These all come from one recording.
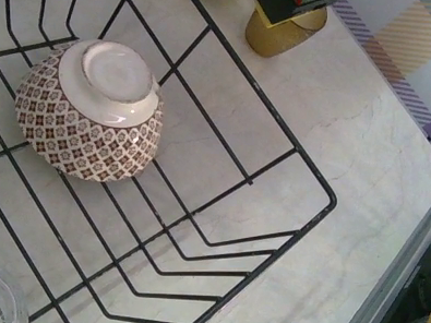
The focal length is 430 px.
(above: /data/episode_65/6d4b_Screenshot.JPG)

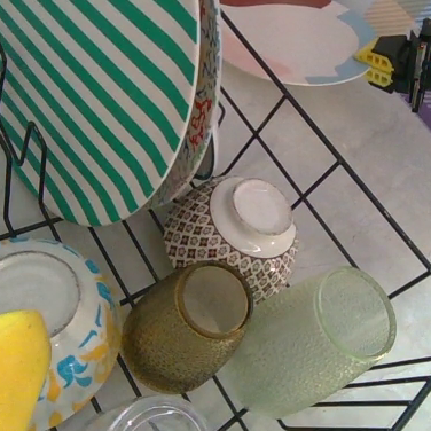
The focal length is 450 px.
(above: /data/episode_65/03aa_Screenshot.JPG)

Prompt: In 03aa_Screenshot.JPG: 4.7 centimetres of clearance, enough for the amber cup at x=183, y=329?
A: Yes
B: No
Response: B

